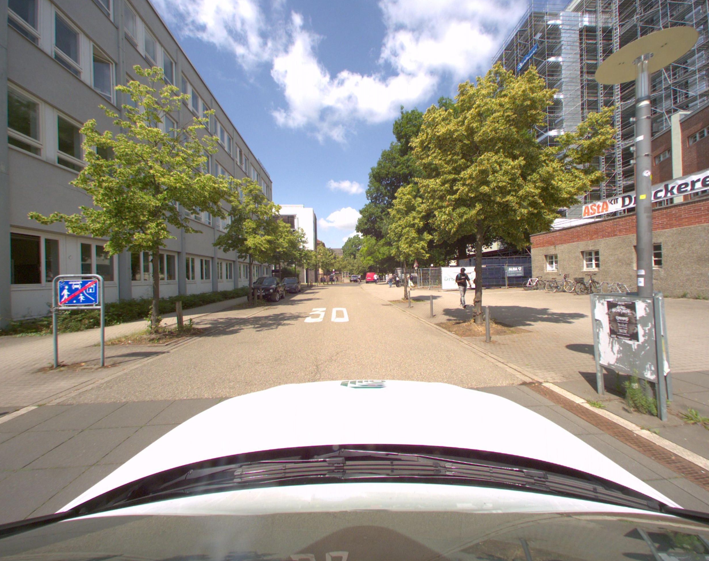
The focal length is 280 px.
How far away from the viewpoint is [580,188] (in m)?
5.89

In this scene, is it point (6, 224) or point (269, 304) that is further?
point (269, 304)

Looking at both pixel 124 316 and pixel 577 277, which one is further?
pixel 577 277

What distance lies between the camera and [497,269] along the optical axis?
23283 mm

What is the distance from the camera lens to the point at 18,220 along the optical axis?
27.9 feet

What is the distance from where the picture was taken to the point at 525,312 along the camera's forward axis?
9.79m

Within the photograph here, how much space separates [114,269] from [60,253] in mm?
2398

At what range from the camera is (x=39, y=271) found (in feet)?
37.5

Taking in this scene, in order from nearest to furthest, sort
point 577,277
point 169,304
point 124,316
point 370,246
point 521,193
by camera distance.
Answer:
point 521,193 → point 124,316 → point 169,304 → point 577,277 → point 370,246

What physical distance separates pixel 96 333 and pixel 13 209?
4555 millimetres

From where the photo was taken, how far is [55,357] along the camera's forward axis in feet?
18.1

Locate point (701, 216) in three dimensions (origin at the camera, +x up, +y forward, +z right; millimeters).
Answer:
(2584, 10975, 14113)

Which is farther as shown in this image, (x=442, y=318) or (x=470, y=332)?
(x=442, y=318)

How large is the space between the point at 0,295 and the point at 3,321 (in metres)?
0.73

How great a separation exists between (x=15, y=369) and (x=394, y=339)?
275 inches

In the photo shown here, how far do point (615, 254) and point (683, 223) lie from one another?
3.10 metres

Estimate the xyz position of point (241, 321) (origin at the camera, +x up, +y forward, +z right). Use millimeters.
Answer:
(-1462, 10127, -4072)

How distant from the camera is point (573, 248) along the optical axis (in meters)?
17.1

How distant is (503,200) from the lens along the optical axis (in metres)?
5.76

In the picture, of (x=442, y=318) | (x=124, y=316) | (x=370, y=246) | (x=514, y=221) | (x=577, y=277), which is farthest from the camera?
(x=370, y=246)

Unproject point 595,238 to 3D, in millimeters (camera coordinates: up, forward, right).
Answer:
(2394, 15610, 13822)

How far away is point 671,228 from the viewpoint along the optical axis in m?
11.9

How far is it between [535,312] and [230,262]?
78.6 ft
